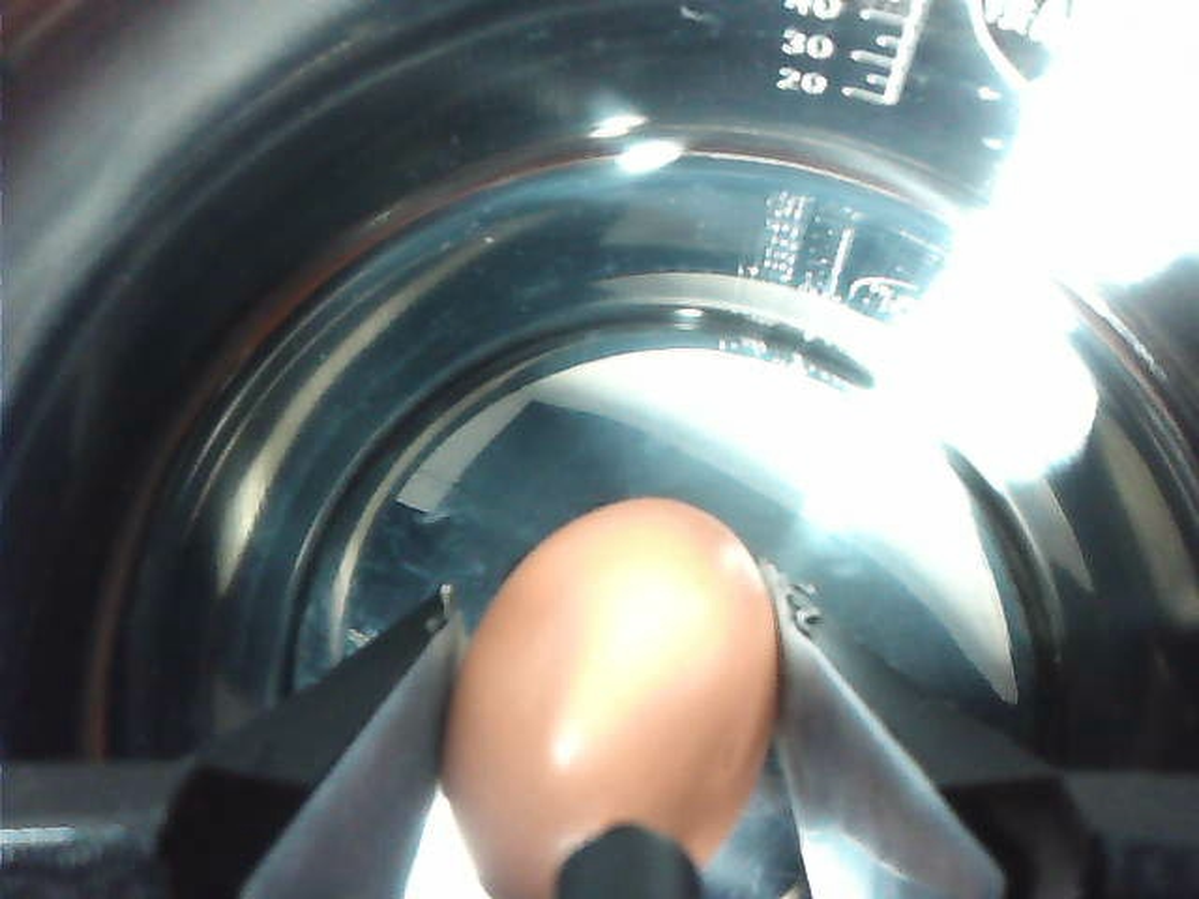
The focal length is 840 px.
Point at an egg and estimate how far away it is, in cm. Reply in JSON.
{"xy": [613, 701], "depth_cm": 9.5}
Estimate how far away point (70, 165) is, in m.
0.10
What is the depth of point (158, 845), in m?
0.07
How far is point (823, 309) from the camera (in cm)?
16.4
